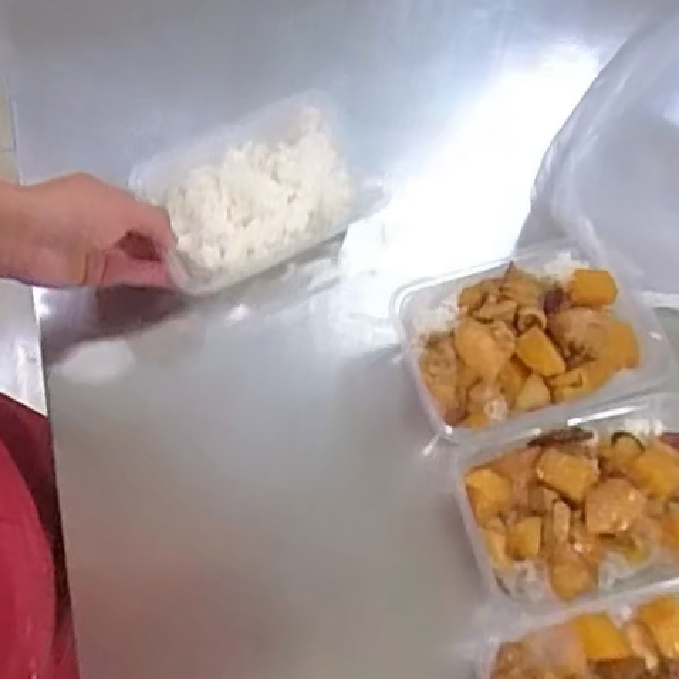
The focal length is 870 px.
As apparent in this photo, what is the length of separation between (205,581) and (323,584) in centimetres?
10.6

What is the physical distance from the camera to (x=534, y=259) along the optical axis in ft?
2.062

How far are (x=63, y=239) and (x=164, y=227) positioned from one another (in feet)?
0.246

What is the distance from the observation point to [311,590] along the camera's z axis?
73.7cm

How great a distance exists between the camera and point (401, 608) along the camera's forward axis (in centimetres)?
70.5

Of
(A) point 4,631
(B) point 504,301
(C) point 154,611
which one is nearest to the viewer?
(A) point 4,631

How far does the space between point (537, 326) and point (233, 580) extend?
347 mm

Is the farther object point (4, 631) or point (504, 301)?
point (504, 301)

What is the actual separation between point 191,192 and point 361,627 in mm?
373

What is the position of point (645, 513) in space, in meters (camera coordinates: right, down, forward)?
(0.183, 0.104, 0.559)

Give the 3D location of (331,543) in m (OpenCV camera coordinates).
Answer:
(-0.009, 0.165, 0.724)

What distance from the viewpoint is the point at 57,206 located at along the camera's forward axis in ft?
1.746

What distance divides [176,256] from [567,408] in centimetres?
28.4

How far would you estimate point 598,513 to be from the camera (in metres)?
0.547

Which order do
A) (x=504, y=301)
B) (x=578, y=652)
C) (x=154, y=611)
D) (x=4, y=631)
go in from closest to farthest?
(x=4, y=631)
(x=578, y=652)
(x=504, y=301)
(x=154, y=611)

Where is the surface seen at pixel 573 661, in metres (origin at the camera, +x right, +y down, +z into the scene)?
(0.133, 0.187, 0.538)

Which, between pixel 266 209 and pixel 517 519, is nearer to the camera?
pixel 517 519

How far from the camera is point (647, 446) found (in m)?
0.590

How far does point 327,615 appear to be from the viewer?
73.2 cm

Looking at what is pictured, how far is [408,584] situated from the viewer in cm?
69.8

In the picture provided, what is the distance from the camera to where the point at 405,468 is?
678 millimetres

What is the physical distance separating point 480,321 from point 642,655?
217 millimetres

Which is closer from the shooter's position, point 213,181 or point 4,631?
point 4,631
